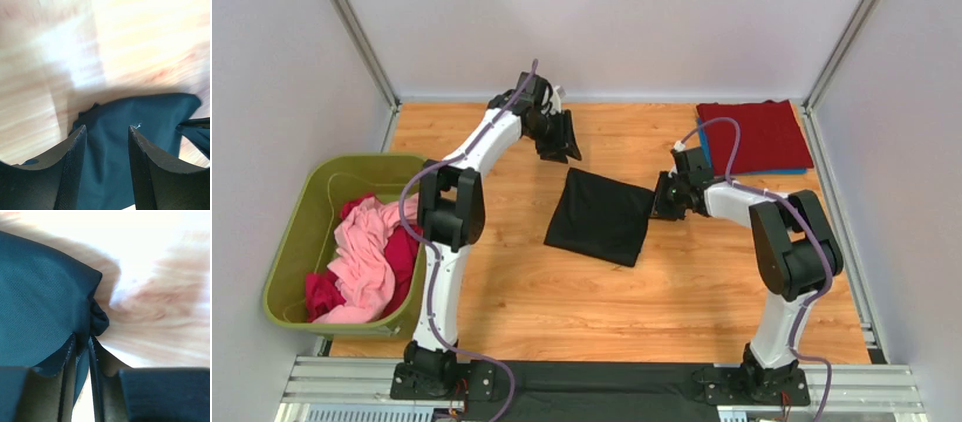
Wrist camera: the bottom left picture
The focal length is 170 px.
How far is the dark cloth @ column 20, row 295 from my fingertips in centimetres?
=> ~6.9 cm
